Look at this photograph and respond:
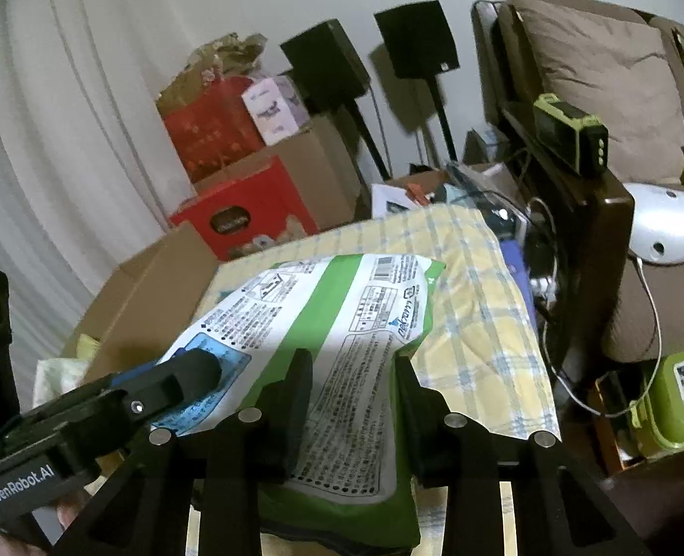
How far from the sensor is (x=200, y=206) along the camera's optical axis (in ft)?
2.18

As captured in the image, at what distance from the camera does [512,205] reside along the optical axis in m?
0.48

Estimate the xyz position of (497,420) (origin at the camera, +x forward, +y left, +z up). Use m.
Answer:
(0.156, -0.096, -0.088)

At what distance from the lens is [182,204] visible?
2.342ft

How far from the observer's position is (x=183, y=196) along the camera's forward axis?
0.73m

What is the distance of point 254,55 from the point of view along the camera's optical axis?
25.88 inches

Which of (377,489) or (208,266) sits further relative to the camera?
(208,266)

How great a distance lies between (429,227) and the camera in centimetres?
32.8

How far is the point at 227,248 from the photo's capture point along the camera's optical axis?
73.9 centimetres

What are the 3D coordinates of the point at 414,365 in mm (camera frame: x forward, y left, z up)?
(213, -53, -64)

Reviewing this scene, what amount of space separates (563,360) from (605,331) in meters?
0.11

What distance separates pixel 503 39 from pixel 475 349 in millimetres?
926

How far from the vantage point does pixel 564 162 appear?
1.157ft

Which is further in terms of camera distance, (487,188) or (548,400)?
(487,188)

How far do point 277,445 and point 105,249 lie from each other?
0.64 meters

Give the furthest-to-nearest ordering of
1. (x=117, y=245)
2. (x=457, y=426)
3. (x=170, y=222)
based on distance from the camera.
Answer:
(x=170, y=222), (x=117, y=245), (x=457, y=426)

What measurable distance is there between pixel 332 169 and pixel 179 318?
1.628 ft

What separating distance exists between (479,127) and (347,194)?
50.3cm

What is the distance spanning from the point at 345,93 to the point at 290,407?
74.7 cm

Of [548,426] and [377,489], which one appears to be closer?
[377,489]

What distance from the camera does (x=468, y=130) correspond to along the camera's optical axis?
900 mm

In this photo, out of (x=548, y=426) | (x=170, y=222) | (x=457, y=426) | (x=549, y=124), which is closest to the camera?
(x=457, y=426)

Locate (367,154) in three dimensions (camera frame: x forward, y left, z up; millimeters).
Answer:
(1005, -86, 433)
